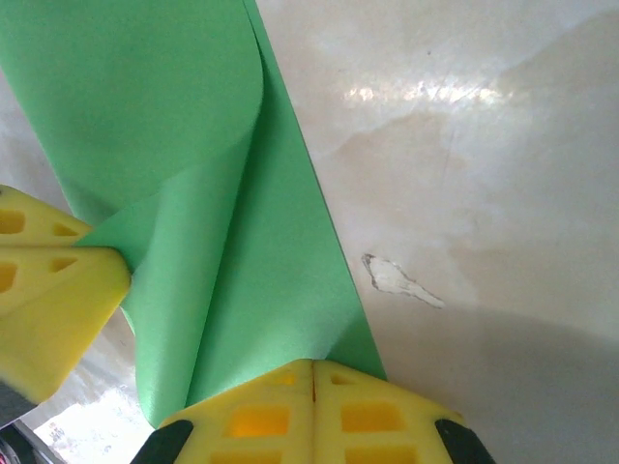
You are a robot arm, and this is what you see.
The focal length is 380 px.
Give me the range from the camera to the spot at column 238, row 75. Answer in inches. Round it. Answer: 3in.
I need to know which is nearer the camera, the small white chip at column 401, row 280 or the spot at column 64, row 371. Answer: The small white chip at column 401, row 280.
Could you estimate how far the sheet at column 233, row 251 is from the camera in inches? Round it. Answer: 4in.
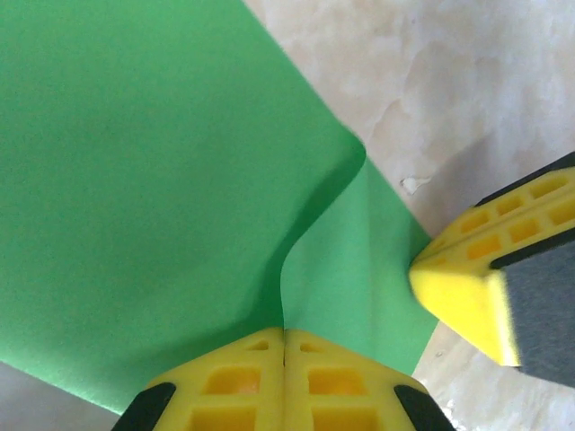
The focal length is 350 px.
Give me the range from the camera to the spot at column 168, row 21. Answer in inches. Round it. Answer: 3in.
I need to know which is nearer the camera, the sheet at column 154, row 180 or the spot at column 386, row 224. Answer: The sheet at column 154, row 180.
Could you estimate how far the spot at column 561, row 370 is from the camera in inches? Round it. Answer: 4in.
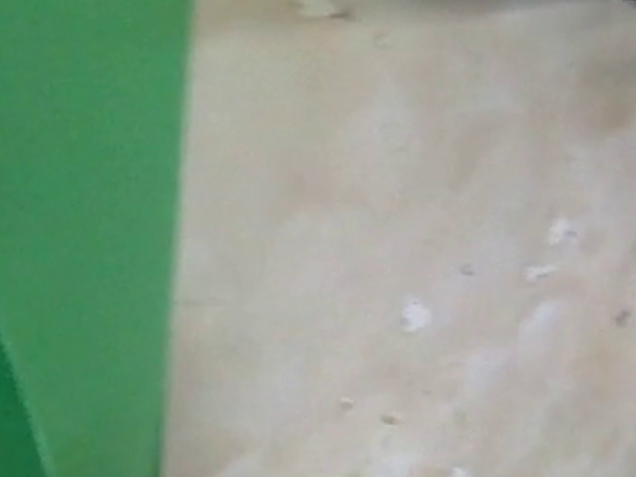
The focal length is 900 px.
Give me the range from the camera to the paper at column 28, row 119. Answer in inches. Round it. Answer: 4in.
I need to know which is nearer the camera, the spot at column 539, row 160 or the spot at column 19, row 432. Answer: The spot at column 19, row 432.
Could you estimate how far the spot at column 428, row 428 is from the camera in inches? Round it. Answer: 6in.
